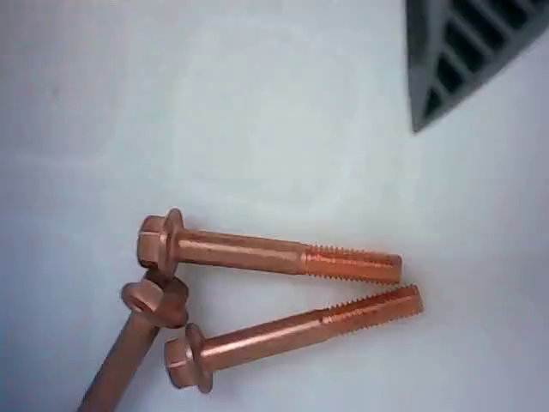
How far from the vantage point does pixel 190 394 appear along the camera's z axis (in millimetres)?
226

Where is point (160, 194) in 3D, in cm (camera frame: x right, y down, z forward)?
(-6.1, -0.4, 22.9)

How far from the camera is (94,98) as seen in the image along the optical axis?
0.228 metres

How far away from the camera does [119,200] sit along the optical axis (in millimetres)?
227

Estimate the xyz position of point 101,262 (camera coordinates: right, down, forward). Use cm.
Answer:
(-9.4, 3.5, 22.6)

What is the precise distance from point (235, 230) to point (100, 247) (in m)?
0.078

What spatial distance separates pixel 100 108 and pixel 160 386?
0.539 ft

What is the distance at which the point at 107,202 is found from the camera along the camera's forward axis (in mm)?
227

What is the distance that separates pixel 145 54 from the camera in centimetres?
23.0

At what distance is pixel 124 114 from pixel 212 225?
82 mm

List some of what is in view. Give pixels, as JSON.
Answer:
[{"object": "bolts", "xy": [266, 254]}]

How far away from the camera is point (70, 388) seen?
22.2 centimetres

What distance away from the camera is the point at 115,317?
225mm

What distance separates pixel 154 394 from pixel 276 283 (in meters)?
0.094

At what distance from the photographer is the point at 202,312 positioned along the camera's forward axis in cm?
22.7
